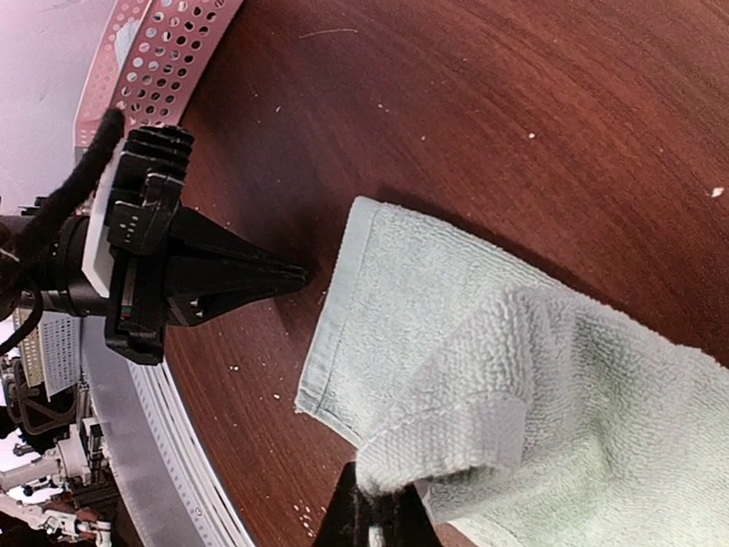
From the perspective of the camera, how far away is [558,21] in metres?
0.131

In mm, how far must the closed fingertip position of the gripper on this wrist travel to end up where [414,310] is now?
97

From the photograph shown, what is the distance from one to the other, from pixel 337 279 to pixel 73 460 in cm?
108.3

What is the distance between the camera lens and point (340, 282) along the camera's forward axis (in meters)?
0.206

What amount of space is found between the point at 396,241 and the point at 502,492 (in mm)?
119

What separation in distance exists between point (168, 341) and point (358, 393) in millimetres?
263

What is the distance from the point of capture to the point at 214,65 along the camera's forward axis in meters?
0.305

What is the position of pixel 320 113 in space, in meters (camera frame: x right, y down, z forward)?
(-0.030, -0.095, 0.218)

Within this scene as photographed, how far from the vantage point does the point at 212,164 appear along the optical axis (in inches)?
11.75

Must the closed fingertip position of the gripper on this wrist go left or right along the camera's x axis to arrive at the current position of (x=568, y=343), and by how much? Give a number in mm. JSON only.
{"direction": "right", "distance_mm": 67}

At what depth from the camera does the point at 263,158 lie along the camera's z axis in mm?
253

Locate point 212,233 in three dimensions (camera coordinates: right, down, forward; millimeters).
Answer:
(-82, -20, 190)

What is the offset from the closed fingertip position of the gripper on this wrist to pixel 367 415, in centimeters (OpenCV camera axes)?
(-0.3, 2.1, 10.1)

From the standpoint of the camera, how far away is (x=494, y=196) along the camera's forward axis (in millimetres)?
156

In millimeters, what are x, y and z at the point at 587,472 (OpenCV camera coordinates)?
(85, 79, 121)

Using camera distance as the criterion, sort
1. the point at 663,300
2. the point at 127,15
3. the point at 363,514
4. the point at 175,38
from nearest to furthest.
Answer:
the point at 363,514 < the point at 663,300 < the point at 175,38 < the point at 127,15

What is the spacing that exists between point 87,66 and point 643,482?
2.500 ft

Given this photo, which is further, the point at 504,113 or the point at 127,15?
the point at 127,15

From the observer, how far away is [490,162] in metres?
0.157

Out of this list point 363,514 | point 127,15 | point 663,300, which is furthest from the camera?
point 127,15

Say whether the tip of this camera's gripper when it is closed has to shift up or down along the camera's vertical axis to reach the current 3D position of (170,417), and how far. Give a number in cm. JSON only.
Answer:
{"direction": "down", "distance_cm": 11.0}

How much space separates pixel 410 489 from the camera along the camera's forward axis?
0.246 feet

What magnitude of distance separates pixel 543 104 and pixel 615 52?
4.0cm

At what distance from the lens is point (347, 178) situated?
206mm

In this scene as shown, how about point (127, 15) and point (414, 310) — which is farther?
point (127, 15)

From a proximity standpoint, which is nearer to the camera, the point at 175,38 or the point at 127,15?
the point at 175,38

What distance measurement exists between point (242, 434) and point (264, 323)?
0.106 m
